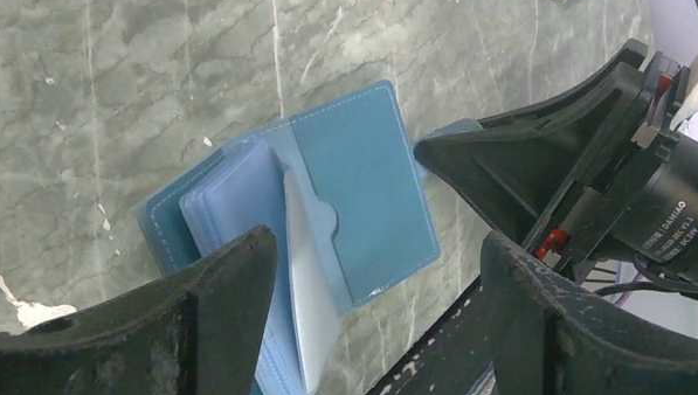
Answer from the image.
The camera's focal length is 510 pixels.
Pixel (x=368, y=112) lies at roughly 25.7 cm from the camera.
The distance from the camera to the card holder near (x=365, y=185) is 25.8 cm.
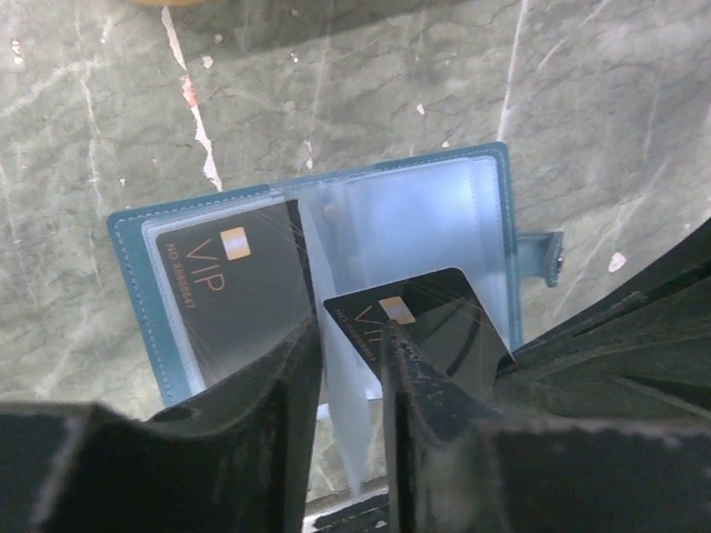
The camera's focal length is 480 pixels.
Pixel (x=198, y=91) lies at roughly 17.3 cm from the camera.
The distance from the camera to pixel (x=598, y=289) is 23.2 cm.
